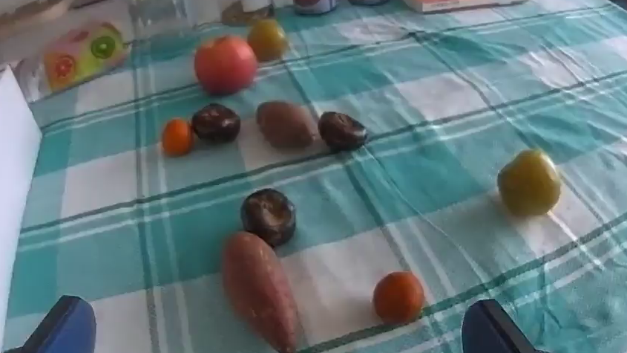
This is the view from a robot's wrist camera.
comparing the orange at (398, 298) and the red fruit at (225, 63), the one that's actually smaller is the orange.
Horizontal move in the image needed to bring the orange at (398, 298) to the green fruit at (530, 184): right.
In the photo, the orange at (398, 298) appears, relative to the dark round fruit at (266, 211), more to the right.
depth from camera, the orange at (398, 298) vs the red fruit at (225, 63): closer
Since the red fruit at (225, 63) won't move, the green fruit at (530, 184) must go to the left in the image to meet it.
The vertical direction in the picture that takes the red fruit at (225, 63) to the orange at (398, 298) is down.
In image terms, the vertical direction the dark round fruit at (266, 211) must move to reach the orange at (398, 298) is down.
the depth move for the green fruit at (530, 184) to reach the red fruit at (225, 63), relative to the camera, is farther
